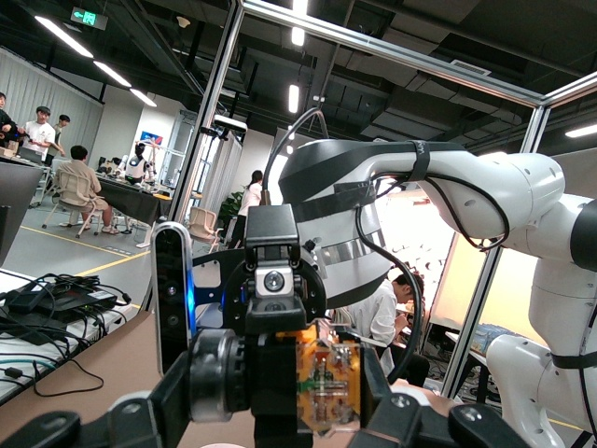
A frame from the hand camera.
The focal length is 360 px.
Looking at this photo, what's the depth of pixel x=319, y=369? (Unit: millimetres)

Roughly 135 millimetres.

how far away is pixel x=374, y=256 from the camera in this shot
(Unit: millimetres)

Somewhere near 462 millimetres.

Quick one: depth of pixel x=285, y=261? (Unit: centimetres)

The camera is 18.7 centimetres from pixel x=285, y=261.

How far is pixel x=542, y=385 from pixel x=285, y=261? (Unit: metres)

The distance is about 0.720 metres.

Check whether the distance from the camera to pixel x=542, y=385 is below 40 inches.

Yes.

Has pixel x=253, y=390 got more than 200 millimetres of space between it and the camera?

No.

